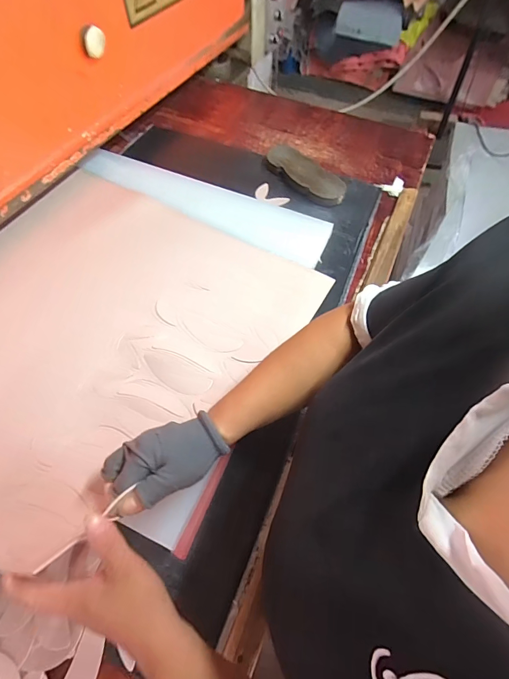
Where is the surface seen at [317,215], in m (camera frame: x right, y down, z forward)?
(0.128, -0.253, 0.741)

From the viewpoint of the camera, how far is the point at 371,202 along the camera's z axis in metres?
0.775

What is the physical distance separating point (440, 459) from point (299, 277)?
0.456 meters

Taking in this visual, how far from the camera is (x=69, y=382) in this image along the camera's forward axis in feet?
1.625

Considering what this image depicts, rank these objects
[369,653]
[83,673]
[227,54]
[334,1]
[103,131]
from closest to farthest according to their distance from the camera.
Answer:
1. [369,653]
2. [83,673]
3. [103,131]
4. [227,54]
5. [334,1]

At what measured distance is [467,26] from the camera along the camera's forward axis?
1.996 m

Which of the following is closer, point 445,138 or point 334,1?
point 445,138

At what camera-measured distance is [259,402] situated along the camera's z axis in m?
0.371

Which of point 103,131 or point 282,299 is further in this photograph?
point 103,131

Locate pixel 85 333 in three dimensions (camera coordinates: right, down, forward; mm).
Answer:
(-251, -8, 541)

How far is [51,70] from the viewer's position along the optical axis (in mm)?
612

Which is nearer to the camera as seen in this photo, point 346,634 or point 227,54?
point 346,634

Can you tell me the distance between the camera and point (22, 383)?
1.616 ft

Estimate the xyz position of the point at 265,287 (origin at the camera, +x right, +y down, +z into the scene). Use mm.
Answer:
(19, -85, 596)

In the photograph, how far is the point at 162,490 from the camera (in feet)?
1.082

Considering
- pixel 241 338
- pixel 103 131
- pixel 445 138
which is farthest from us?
pixel 445 138

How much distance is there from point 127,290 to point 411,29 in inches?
99.18

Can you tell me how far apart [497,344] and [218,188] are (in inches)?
24.92

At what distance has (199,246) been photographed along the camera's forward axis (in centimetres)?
62.7

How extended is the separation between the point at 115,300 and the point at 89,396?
0.168 metres

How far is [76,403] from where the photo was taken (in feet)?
1.557

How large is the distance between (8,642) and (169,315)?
408 mm

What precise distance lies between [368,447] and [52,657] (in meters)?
0.388
